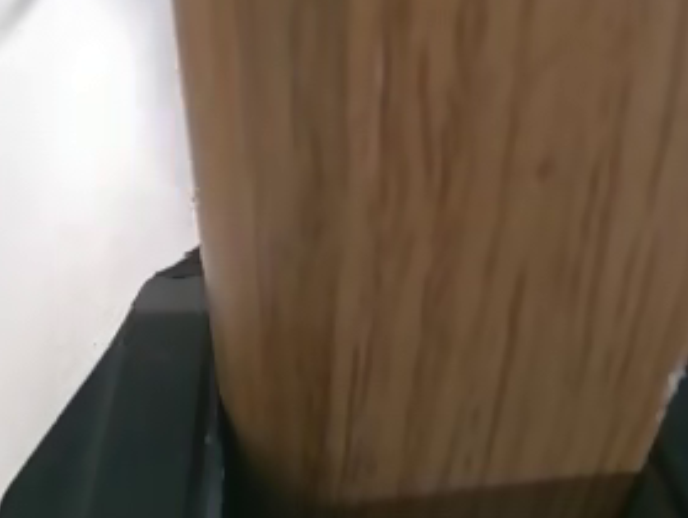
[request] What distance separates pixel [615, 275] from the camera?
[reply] About 2.2 inches
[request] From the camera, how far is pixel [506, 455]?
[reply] About 2.5 inches
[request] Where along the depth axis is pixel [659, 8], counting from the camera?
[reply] About 1.9 inches
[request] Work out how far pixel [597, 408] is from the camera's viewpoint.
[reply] About 2.5 inches
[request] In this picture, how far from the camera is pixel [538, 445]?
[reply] About 2.5 inches
